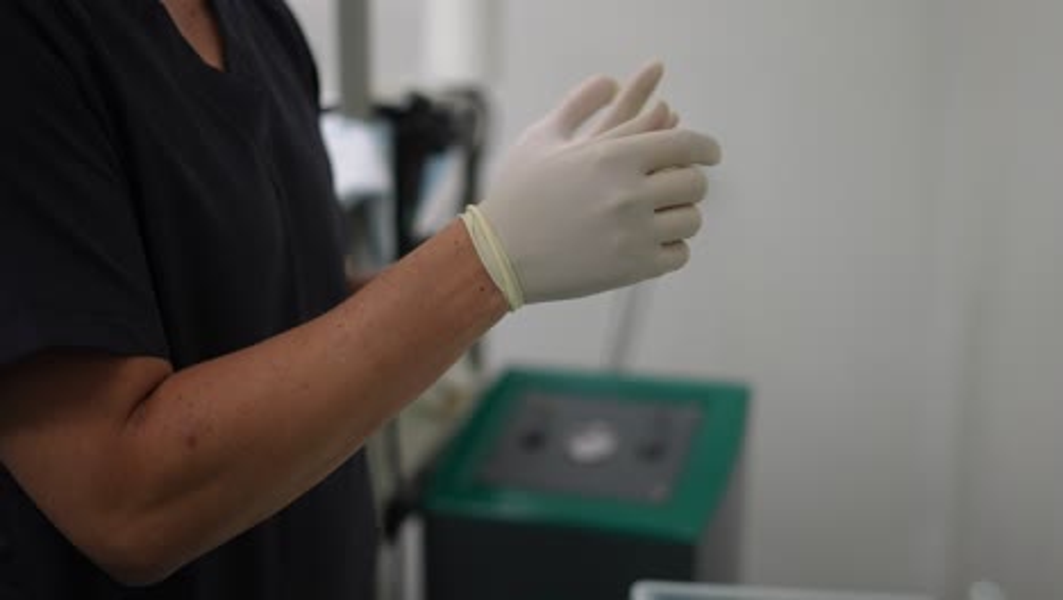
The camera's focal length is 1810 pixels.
- camera-to-green machine lid distance: 77.4 inches
- the spot at (807, 462) range from camera: 106.1 inches
- measured distance the green machine lid @ (596, 510) to the glove cuff @ (494, 255): 32.1 inches
- the spot at (189, 426) distance from viewpoint: 44.2 inches
- the glove cuff z distance from camera: 47.1 inches
